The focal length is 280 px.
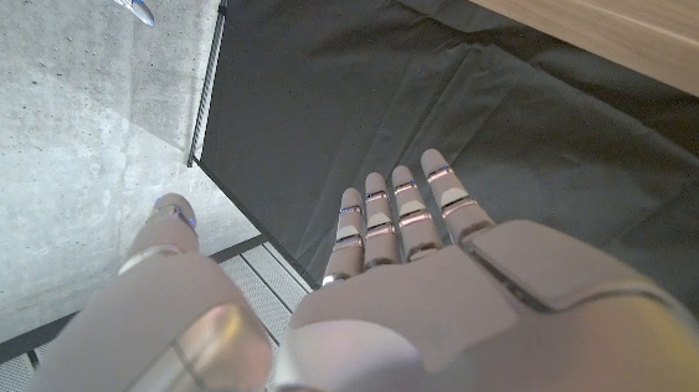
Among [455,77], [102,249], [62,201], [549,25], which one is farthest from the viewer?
[102,249]

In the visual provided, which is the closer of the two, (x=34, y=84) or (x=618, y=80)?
(x=618, y=80)

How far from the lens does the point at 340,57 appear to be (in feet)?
2.404

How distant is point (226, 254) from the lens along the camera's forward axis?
5.980 ft

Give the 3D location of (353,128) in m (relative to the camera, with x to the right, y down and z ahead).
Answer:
(0.008, -0.166, 0.748)

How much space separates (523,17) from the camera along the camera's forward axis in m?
0.496

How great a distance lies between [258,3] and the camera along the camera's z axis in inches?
33.58

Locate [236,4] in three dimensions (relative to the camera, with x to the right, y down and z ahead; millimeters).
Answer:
(-374, -579, 906)

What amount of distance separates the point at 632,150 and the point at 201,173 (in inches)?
57.39

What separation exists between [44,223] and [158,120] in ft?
1.643

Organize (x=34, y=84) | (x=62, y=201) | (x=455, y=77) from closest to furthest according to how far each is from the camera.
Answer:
(x=455, y=77) → (x=34, y=84) → (x=62, y=201)

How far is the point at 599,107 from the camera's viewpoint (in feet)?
1.637

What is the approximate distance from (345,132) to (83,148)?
0.873m

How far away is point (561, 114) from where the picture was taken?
525mm

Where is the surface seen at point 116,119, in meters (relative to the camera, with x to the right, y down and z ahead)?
(-0.791, -0.237, 0.902)

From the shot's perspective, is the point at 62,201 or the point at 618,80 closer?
the point at 618,80

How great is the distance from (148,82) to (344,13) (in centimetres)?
70.4

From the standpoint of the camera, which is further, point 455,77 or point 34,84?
point 34,84

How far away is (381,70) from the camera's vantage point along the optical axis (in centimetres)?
68.1

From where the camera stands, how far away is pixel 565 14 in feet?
1.356

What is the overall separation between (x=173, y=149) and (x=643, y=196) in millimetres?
1397

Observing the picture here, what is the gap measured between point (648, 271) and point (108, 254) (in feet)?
5.682

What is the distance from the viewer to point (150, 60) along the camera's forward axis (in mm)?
884
